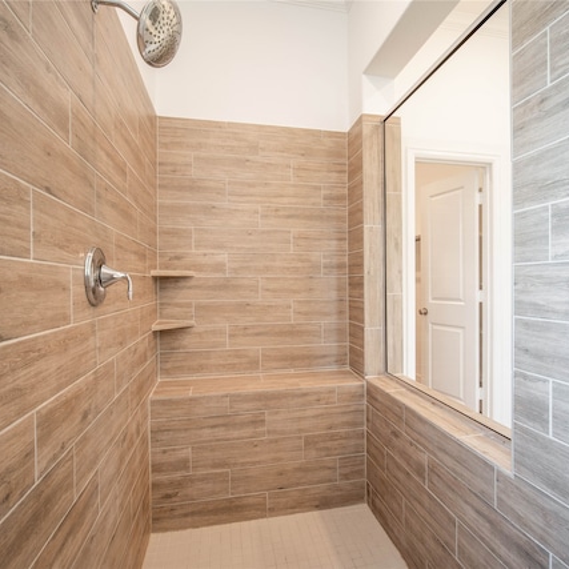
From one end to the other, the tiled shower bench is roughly 1.1 m.
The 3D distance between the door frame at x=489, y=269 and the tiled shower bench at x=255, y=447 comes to 1.7 m.
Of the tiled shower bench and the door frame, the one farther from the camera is the door frame.
